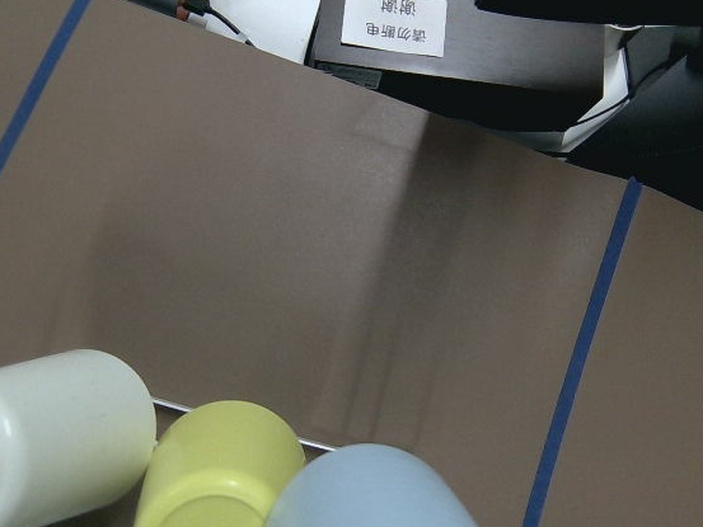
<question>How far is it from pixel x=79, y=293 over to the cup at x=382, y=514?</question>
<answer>11 in</answer>
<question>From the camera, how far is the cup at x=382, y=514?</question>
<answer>6 in</answer>
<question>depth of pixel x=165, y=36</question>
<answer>16 in</answer>
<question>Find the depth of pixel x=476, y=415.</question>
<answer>15 in</answer>
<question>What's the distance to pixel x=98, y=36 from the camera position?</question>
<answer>16 in</answer>
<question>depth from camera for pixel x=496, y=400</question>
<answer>15 in</answer>
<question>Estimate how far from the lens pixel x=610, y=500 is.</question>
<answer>15 in</answer>
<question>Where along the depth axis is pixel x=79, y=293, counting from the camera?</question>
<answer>14 in</answer>
